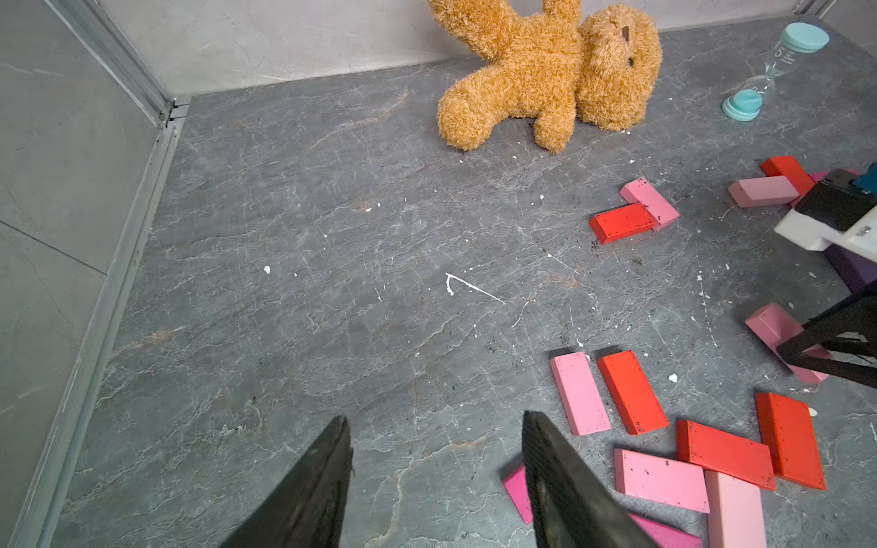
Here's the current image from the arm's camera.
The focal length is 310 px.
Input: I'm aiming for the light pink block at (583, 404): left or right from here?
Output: right
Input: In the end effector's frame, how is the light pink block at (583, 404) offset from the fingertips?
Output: 12.0 cm right, 12.4 cm down, 11.4 cm forward
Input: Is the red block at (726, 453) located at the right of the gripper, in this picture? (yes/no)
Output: yes
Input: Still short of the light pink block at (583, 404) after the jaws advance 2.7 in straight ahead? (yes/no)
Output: yes
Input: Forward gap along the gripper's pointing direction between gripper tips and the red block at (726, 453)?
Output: 8.4 cm
